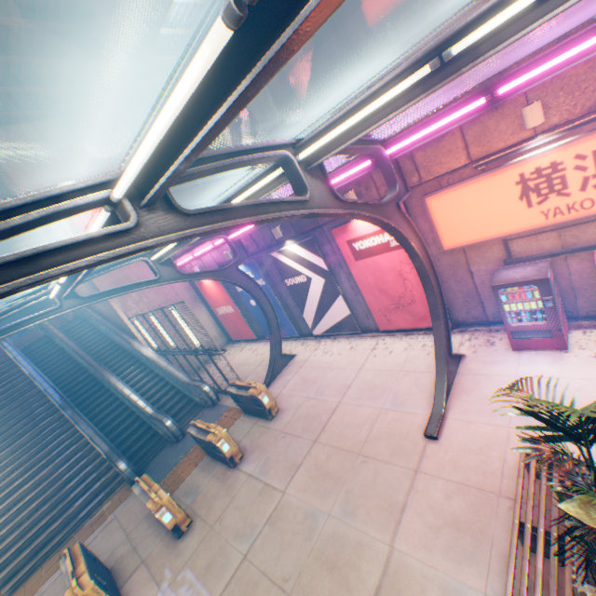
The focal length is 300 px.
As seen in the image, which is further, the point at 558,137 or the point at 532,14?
the point at 558,137

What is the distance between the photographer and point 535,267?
7.04 meters

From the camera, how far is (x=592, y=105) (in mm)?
5504

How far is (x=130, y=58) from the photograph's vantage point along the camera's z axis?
1200 cm

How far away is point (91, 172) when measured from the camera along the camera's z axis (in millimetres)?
15781

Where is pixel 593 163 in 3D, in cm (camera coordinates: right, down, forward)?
(568, -258, 572)

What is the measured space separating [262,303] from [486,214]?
854 cm

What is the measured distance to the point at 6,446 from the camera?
12.5m

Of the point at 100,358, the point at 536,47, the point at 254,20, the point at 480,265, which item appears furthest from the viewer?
the point at 100,358

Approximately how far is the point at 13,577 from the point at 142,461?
4.40 meters

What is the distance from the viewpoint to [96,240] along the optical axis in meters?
2.80

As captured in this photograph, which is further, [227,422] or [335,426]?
[227,422]

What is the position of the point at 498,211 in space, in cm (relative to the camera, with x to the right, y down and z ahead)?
(474, -203, 703)

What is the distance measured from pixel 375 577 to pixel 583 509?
379 centimetres

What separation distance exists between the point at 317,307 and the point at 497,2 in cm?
1053

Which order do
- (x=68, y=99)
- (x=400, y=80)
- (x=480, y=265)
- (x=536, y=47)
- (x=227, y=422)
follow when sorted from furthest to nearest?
(x=68, y=99), (x=227, y=422), (x=480, y=265), (x=536, y=47), (x=400, y=80)

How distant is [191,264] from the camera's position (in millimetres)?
17156

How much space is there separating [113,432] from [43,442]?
256 cm

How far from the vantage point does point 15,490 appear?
37.0 ft

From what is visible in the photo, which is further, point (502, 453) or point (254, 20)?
point (502, 453)

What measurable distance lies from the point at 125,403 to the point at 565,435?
52.9 feet

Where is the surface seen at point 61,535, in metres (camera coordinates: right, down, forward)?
(-8.06, 8.09, 10.17)

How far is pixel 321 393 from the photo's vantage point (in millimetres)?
10312
